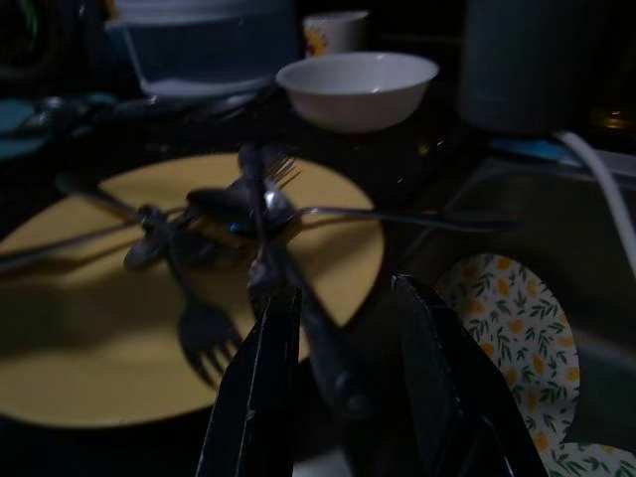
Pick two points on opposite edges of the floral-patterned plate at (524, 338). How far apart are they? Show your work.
Actual span ≈ 16.9 cm
Opposite edges: (473, 257), (573, 416)
Apparent span = √((573 − 473)² + (416 − 257)²) = 188 px
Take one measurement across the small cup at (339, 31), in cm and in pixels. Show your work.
Actual span ≈ 7.7 cm
Opposite edges: (304, 36), (365, 29)
Apparent span = √((365 − 304)² + (36 − 29)²) = 61 px
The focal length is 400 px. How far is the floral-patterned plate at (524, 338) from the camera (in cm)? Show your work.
Distance = focal length × actual span / apparent span = 400 × 16.9 / 188 = 36.0 cm
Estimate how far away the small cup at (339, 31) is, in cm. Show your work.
Distance = focal length × actual span / apparent span = 400 × 7.7 / 61 = 50.5 cm
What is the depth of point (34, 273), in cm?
21.6
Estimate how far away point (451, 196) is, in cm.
33.4
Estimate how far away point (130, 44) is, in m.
0.493
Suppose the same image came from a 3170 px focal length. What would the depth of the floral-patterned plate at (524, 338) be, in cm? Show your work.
Distance = focal length × actual span / apparent span = 3170 × 16.9 / 188 = 285.0 cm
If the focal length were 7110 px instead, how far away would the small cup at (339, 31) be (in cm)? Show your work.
Distance = focal length × actual span / apparent span = 7110 × 7.7 / 61 = 897.5 cm
